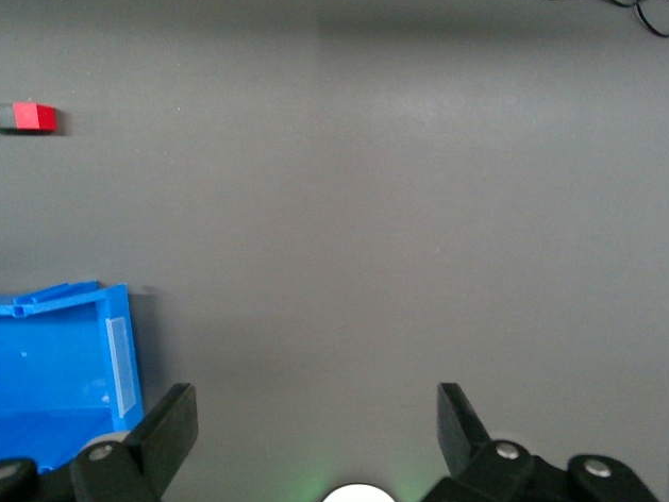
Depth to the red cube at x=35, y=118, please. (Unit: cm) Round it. 60 cm.
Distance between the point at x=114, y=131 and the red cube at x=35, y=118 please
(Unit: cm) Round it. About 10 cm.
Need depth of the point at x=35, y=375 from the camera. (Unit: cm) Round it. Roughly 69 cm from the viewpoint.
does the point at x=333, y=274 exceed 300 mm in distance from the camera yep
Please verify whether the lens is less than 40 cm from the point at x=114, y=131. nope
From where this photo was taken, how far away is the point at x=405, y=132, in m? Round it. About 0.62 m.
